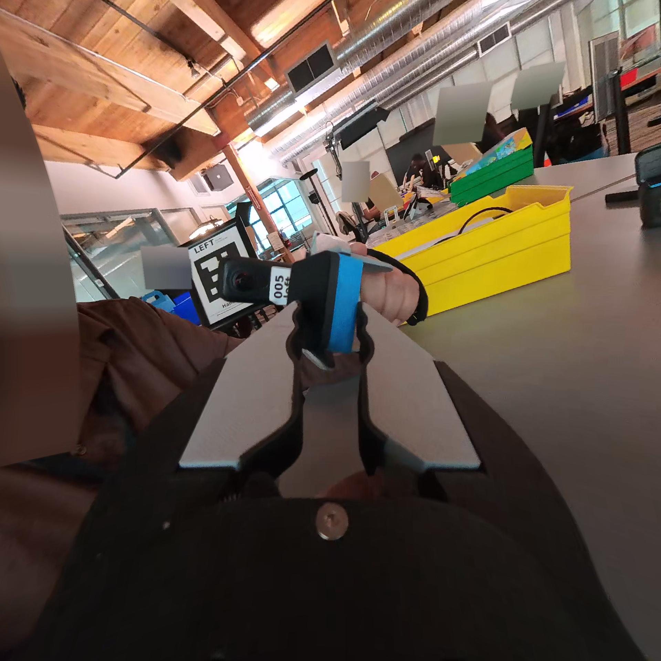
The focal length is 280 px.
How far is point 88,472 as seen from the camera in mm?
283

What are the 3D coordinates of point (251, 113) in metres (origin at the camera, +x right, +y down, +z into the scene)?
(-1.152, -3.157, 4.027)

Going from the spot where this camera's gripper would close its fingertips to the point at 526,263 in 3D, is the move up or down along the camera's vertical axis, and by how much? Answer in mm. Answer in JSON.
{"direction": "up", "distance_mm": 74}

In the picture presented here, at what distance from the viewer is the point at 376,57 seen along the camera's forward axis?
4867 mm

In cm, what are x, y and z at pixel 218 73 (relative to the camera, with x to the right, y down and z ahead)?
(-150.6, -344.9, 372.7)

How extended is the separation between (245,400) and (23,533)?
315 mm

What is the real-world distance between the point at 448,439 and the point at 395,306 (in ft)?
0.606

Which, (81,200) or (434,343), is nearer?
(434,343)

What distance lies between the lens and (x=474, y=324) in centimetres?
35.3

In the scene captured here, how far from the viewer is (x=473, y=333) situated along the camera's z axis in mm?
338

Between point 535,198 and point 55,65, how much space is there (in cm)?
405.8

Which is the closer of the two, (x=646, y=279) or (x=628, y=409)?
(x=628, y=409)

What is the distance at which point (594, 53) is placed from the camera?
45.33 inches

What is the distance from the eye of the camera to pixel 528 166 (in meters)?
1.022

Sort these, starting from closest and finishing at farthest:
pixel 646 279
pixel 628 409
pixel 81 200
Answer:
pixel 628 409, pixel 646 279, pixel 81 200

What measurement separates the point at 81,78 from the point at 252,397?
4289 mm

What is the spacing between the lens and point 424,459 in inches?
2.51

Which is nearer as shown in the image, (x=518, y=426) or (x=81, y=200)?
(x=518, y=426)

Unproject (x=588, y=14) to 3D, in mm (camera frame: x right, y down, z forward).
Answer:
(4258, -5206, 4570)

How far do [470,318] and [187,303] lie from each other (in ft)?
6.043

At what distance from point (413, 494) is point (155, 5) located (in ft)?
14.457

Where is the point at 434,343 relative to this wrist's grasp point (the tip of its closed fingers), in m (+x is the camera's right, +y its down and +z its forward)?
(0.135, 0.030, 0.205)

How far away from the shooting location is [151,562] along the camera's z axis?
45 mm

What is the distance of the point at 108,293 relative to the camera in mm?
1254

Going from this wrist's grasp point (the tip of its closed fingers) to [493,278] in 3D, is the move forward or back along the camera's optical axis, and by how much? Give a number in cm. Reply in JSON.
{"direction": "forward", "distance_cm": 22.6}

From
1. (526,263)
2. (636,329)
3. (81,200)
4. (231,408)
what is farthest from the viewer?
(81,200)

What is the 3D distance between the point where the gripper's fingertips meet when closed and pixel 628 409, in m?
0.210
